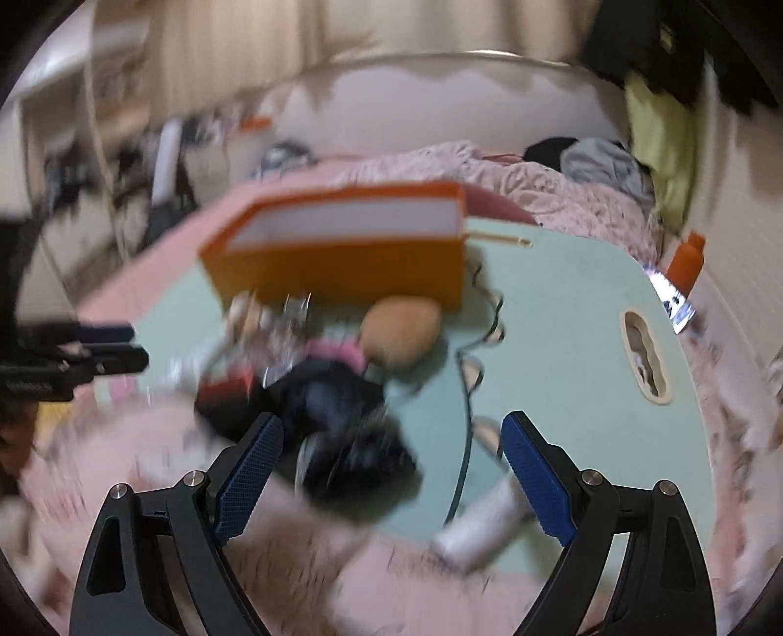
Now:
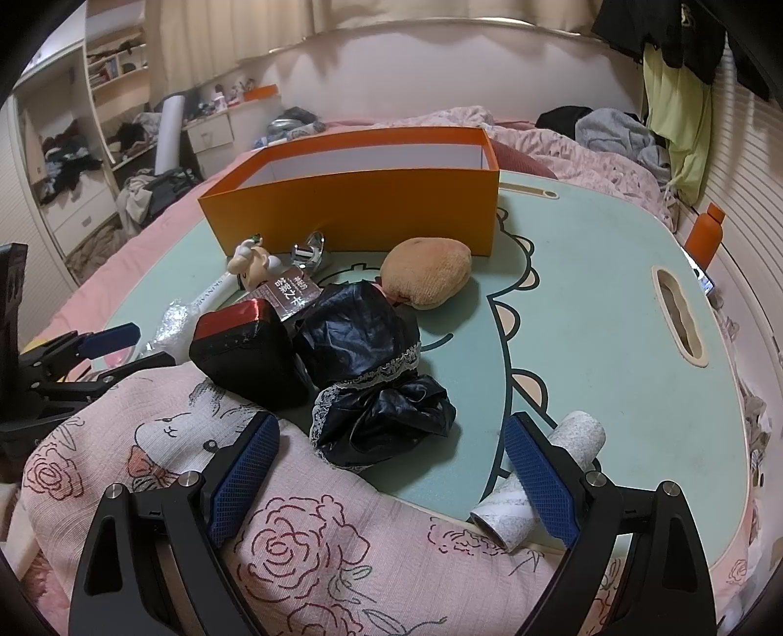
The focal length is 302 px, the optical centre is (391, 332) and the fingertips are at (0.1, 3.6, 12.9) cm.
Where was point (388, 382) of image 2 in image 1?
[358, 438]
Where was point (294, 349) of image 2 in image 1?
[280, 412]
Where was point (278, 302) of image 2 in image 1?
[268, 360]
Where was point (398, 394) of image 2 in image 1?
[366, 448]
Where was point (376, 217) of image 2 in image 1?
[356, 278]
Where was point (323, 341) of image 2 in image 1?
[304, 405]
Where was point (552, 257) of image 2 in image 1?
[523, 307]
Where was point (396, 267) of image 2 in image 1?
[371, 329]
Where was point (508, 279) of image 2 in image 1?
[476, 332]
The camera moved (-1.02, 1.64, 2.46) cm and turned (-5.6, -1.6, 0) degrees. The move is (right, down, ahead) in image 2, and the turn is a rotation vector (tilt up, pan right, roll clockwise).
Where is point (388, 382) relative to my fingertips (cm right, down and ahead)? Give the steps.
In image 1: (358, 438)
Lens distortion: too large to triangulate
Depth by eye ≈ 11.8 cm
Right of the camera = (x - centre x) × depth / focal length = (388 - 391) × 11.8 / 302 = -0.1 cm
Down from the camera = (y - centre y) × depth / focal length = (382 - 332) × 11.8 / 302 = 2.0 cm
Offset = (right, down, depth) - fingertips = (-0.1, 2.0, 11.8) - (0.1, 3.6, 12.9) = (-0.2, -1.6, -1.1) cm
Between the fingers? no
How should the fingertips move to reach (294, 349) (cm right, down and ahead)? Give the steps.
In image 1: (280, 412)
Lens distortion: too large to triangulate
Depth by eye ≈ 12.7 cm
Right of the camera = (x - centre x) × depth / focal length = (294 - 391) × 12.7 / 302 = -4.1 cm
Down from the camera = (y - centre y) × depth / focal length = (349 - 332) × 12.7 / 302 = 0.7 cm
Offset = (right, down, depth) - fingertips = (-4.1, 0.7, 12.7) - (0.1, 3.6, 12.9) = (-4.2, -2.9, -0.2) cm
Between the fingers? no
